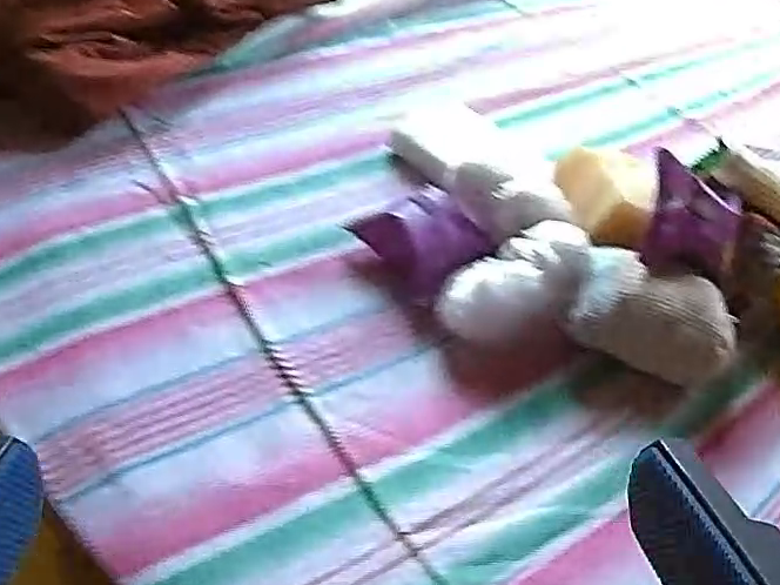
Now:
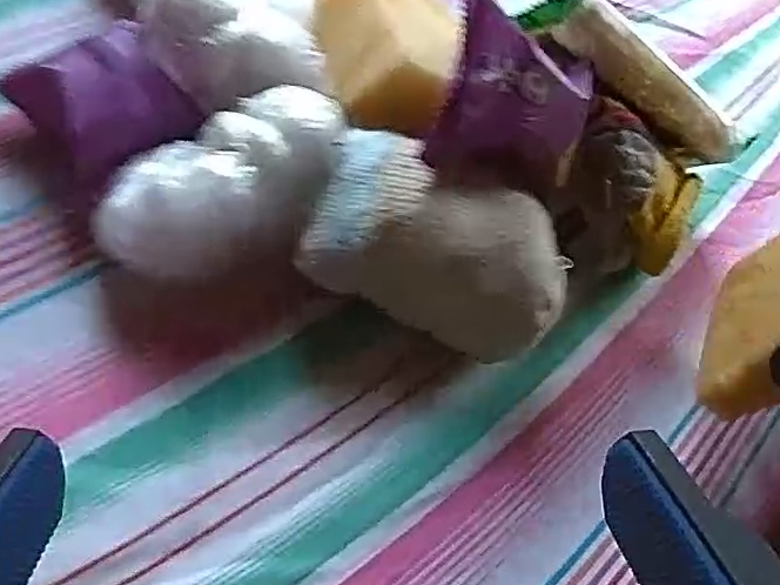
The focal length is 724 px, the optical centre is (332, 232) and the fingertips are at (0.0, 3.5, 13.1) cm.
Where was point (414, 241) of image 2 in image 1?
[639, 310]
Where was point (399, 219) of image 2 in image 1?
[630, 297]
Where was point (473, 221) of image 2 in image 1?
[675, 296]
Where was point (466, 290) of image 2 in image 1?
[674, 340]
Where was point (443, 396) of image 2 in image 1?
[664, 410]
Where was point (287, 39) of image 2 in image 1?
[546, 193]
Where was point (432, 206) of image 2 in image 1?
[649, 288]
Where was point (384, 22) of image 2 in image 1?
[606, 178]
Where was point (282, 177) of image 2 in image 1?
[556, 277]
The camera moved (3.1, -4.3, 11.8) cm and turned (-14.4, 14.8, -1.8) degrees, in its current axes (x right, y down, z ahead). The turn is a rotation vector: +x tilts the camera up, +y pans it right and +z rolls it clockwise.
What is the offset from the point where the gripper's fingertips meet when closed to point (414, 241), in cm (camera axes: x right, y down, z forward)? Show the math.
In image 1: (639, 310)
Lens distortion: too large to triangulate
Depth by eye ~ 19.3 cm
Right of the camera = (x - centre x) * depth / focal length = (414 - 332) * 19.3 / 724 = 2.2 cm
Down from the camera = (y - centre y) * depth / focal length = (241 - 232) * 19.3 / 724 = 0.2 cm
From the fingertips = (right, down, depth) - fingertips = (2.2, 0.2, 19.3) - (0.0, 3.5, 13.1) = (2.2, -3.3, 6.2) cm
Between the fingers? no
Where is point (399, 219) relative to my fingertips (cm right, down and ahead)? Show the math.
In image 1: (630, 297)
Lens distortion: large, but it has little effect on this depth
Without the rotation = (630, 297) rotated by (14.4, -14.8, 1.8) degrees = (430, 121)
Parallax in y = 121 - 219 = -98 px
Pixels from centre = 121 - 232 = -111 px
Depth = (focal length * move down - pixels from centre * move ahead) / parallax = (724 * (-4.3) - (-111) * 11.8) / (-98) = (-3113.2 - (-1309.8)) / (-98) = -1803.4 / (-98) = 18.4 cm
Right of the camera = (x - centre x) * depth / focal length = (399 - 332) * 18.4 / 724 = 1.7 cm
Down from the camera = (y - centre y) * depth / focal length = (219 - 232) * 18.4 / 724 = -0.3 cm
From the fingertips = (right, down, depth) - fingertips = (1.7, -0.3, 18.4) - (0.0, 3.5, 13.1) = (1.7, -3.8, 5.3) cm
Between the fingers? no
